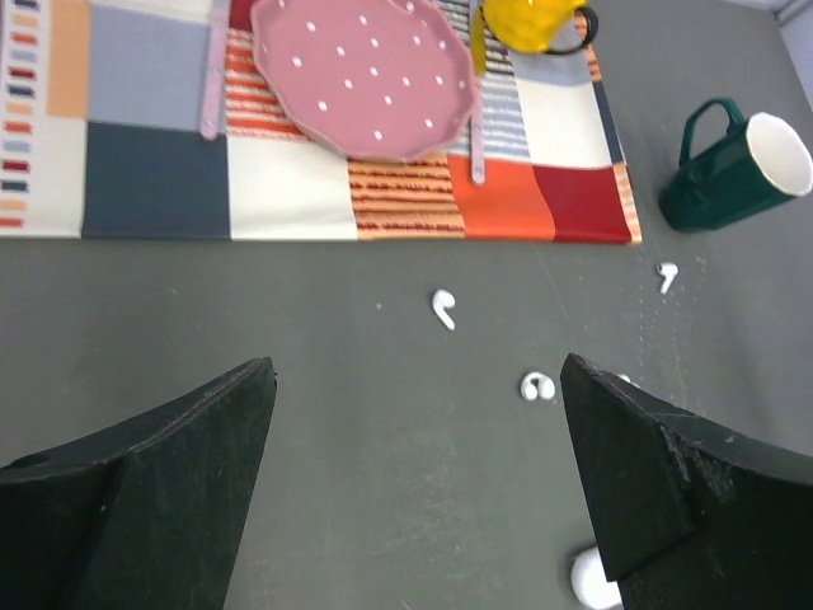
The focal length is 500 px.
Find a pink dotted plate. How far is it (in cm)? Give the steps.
Position in the image: (371, 75)
Opposite edges: (267, 80), (474, 80)
Size in pixels = 474 - 267 = 207 px
Real size ~ 18.6 cm
Distance from the camera = focal length * real size / size in pixels = 500 * 18.6 / 207 = 44.9 cm
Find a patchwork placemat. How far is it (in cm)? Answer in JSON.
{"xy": [108, 159], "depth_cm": 34.1}
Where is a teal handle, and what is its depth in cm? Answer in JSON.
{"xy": [734, 115], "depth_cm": 45.5}
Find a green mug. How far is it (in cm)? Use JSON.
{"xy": [757, 168], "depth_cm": 42.6}
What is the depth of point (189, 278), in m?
0.340
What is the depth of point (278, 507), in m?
0.321
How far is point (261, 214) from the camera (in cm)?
36.8
